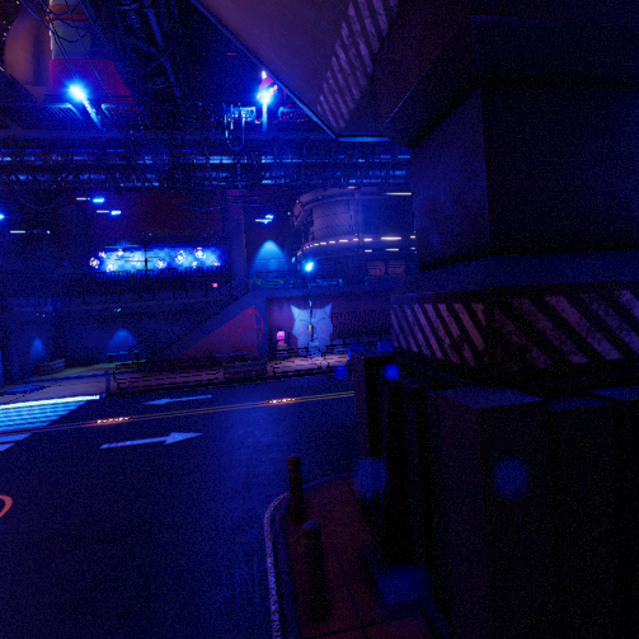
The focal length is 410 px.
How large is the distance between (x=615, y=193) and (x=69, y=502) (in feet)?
36.1

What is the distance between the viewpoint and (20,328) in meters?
26.1

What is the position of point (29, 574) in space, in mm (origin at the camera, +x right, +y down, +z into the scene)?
(-4410, 3887, 6336)

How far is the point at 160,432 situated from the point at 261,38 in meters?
11.3

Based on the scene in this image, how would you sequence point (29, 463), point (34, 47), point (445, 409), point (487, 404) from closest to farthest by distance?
point (487, 404) → point (445, 409) → point (29, 463) → point (34, 47)

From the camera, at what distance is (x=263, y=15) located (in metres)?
7.46

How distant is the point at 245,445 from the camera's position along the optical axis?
11422 millimetres

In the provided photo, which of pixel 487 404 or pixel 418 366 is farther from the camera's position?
pixel 418 366

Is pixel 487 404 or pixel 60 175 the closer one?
pixel 487 404

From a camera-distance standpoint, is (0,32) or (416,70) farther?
(0,32)

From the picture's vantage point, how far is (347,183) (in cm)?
2351

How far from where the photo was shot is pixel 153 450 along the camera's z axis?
11.6m

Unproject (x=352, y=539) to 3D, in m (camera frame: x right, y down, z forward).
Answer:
(0.51, 3.34, 6.26)

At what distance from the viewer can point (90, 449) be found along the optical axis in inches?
477

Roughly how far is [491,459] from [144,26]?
18.5m

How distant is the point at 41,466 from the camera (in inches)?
431

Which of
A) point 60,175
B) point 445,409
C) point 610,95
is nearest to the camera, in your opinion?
point 445,409

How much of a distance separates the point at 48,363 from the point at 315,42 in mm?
27809

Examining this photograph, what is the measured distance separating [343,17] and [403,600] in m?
8.00

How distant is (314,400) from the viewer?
1594 centimetres

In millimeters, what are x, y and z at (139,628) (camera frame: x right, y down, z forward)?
(-2210, 3786, 5100)

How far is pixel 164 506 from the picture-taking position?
821 centimetres

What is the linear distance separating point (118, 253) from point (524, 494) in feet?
132
